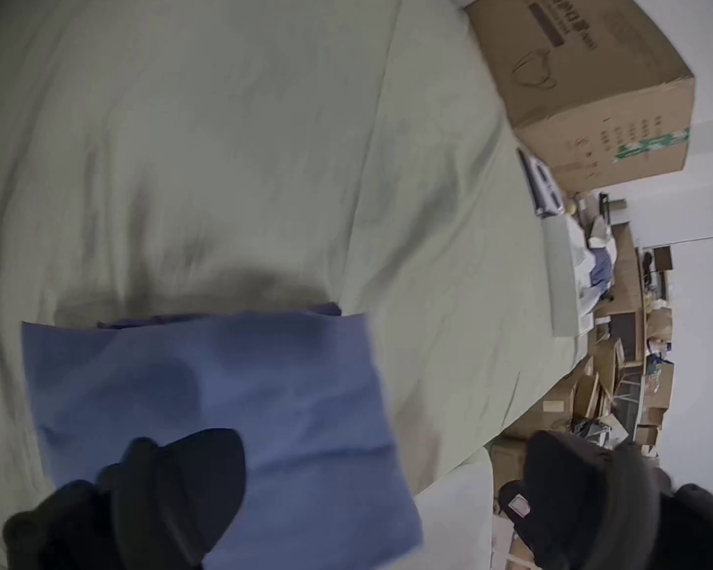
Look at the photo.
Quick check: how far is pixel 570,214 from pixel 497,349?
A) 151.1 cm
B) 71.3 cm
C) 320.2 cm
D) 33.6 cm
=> B) 71.3 cm
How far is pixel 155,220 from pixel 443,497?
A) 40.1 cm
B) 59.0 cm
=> A) 40.1 cm
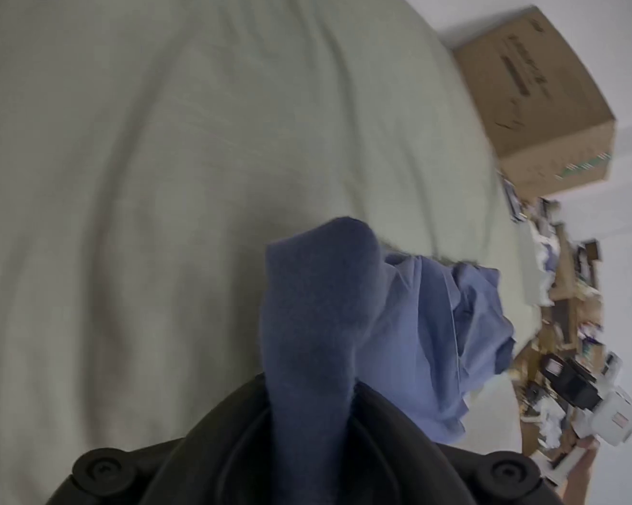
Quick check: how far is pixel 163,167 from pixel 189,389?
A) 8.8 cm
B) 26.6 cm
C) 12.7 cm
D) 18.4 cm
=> C) 12.7 cm
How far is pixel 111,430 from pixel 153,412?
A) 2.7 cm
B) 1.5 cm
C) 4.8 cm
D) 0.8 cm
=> A) 2.7 cm
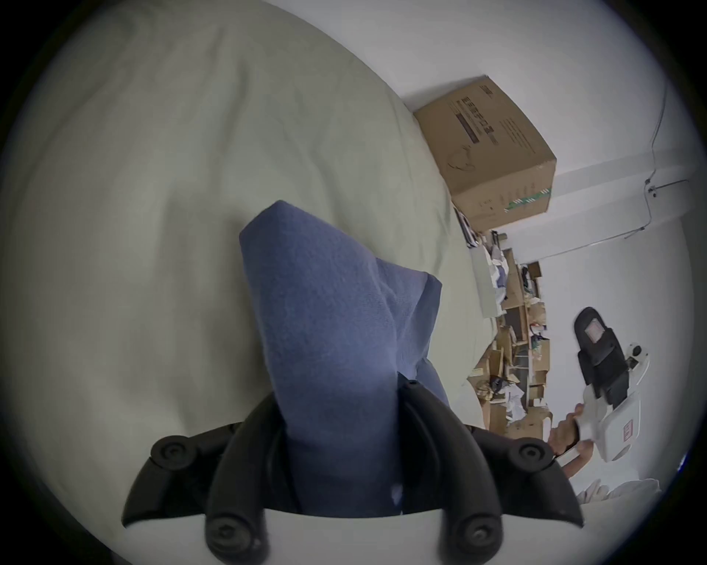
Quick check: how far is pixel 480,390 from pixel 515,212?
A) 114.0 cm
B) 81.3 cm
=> A) 114.0 cm
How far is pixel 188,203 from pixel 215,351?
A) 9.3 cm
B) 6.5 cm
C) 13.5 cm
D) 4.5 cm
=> A) 9.3 cm
